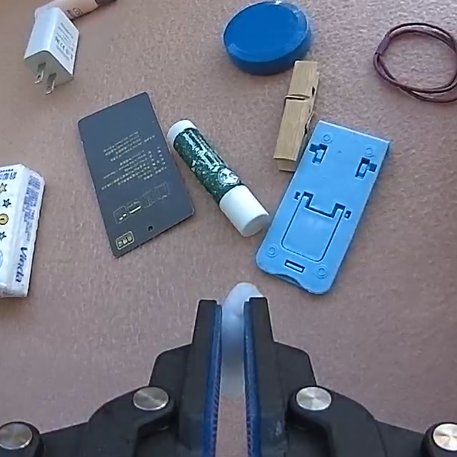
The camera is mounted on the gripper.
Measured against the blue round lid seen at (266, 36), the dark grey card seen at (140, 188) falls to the left in the image.
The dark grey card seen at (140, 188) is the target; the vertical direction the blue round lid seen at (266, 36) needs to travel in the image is down.
